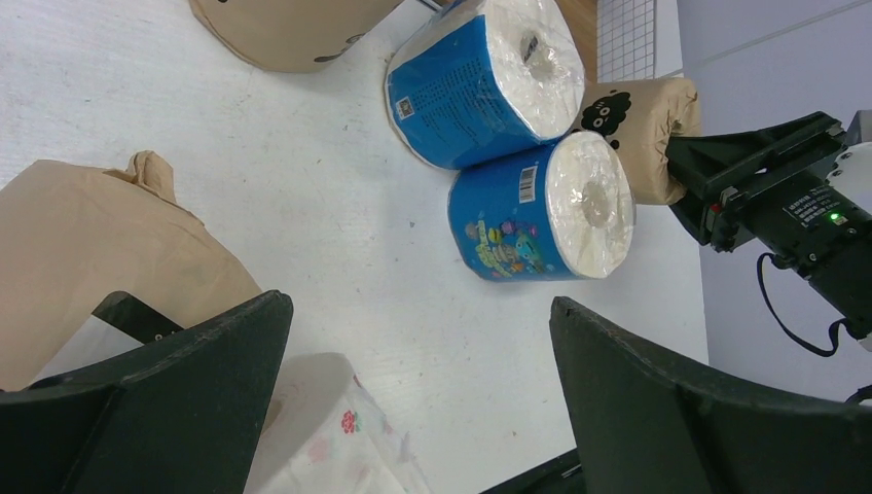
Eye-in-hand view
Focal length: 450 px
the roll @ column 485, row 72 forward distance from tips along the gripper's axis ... 17.1 centimeters.
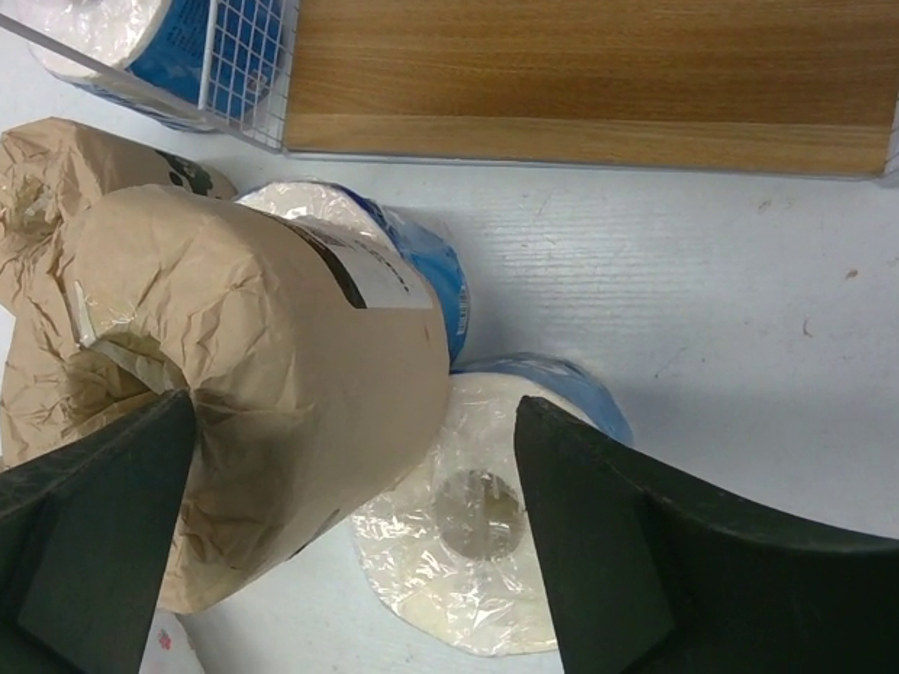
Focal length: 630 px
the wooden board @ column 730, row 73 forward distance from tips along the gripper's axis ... 18.3 centimeters.
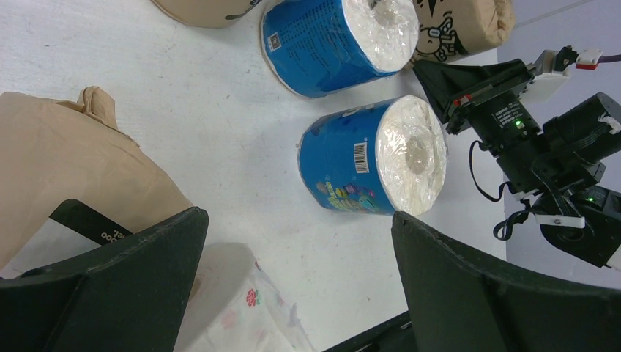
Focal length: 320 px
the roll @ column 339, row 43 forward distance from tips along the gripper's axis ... 15.7 centimeters.
